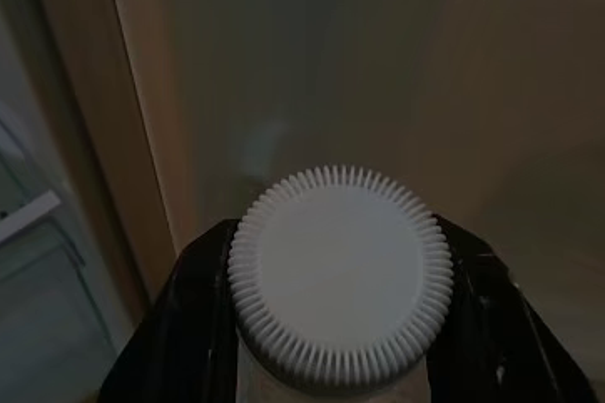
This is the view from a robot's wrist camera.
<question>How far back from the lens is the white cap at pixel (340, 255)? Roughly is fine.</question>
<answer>9 cm.</answer>
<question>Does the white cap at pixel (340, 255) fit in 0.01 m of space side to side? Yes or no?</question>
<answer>No.</answer>
